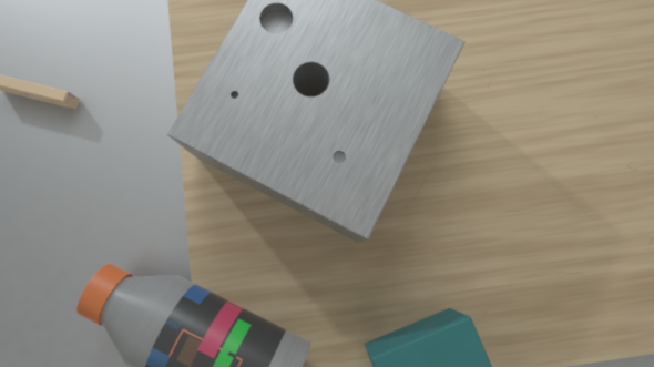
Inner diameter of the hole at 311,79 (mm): 19
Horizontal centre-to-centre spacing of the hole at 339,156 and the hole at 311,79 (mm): 43
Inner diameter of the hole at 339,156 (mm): 6
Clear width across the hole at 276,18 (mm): 18
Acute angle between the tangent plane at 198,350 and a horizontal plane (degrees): 5
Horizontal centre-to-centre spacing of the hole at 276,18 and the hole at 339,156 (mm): 81
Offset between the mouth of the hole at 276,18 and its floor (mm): 9
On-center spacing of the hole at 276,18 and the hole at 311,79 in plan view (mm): 39
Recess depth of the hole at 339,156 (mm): 3
